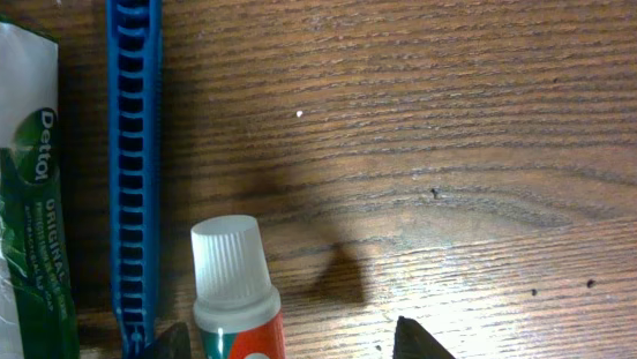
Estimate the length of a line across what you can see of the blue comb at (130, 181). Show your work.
True span ≈ 1.0 cm
Edges: (110, 181), (156, 181)
Apparent span = 156 − 110 = 46 px
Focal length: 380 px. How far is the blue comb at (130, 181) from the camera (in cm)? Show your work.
Depth = focal length × true span ÷ apparent span = 380 × 1.0 ÷ 46 = 8.3 cm
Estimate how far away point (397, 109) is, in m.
0.099
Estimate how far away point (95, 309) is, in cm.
10.4
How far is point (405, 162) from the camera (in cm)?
10.2
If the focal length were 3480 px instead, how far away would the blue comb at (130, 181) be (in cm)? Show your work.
Depth = focal length × true span ÷ apparent span = 3480 × 1.0 ÷ 46 = 75.7 cm
